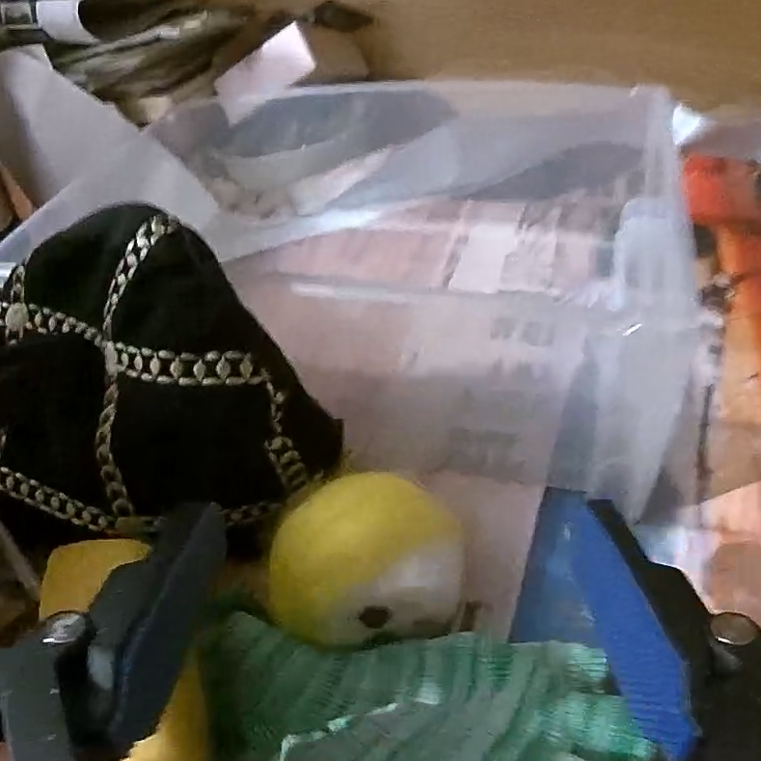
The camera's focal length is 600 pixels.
<question>Could you tell me the width of the yellow felt ball near [365, 559]? Tell me briefly.</question>
<answer>Maybe 5cm.</answer>
<question>Could you estimate how far the yellow felt ball near [365, 559] is from the camera? Tell me briefly.</question>
<answer>Around 12cm.</answer>
